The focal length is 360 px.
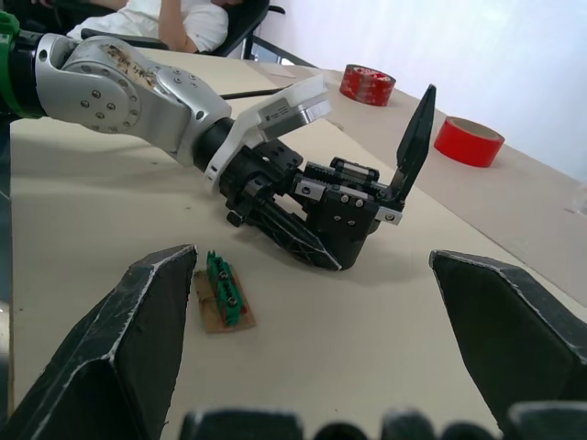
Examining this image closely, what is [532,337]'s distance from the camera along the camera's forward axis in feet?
0.215

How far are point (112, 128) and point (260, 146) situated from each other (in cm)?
11.2

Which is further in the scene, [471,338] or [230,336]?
[230,336]

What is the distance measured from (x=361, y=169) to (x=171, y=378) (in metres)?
0.214

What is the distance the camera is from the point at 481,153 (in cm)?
55.5

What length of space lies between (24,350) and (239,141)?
0.559 ft

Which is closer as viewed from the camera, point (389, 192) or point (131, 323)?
point (131, 323)

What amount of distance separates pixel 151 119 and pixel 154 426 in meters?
0.240

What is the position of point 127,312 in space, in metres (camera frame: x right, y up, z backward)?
(-0.031, -0.017, -0.065)

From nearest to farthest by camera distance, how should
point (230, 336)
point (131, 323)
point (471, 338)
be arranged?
point (131, 323), point (471, 338), point (230, 336)

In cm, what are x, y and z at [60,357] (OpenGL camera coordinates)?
(-3.8, -2.3, -5.8)

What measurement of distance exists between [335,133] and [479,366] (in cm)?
47.1

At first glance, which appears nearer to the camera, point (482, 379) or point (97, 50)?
point (482, 379)

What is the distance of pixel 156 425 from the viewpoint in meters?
0.070

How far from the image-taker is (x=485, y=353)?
79 millimetres

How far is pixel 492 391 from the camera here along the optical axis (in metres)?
0.077

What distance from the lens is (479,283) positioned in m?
0.082

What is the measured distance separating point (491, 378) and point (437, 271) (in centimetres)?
3.2

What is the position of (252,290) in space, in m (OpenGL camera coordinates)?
(-0.030, -0.049, -0.244)

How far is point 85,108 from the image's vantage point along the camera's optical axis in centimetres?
25.2

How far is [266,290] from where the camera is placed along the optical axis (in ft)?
0.809

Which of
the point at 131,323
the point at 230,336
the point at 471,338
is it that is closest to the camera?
the point at 131,323

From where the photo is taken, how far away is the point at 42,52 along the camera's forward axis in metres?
0.238
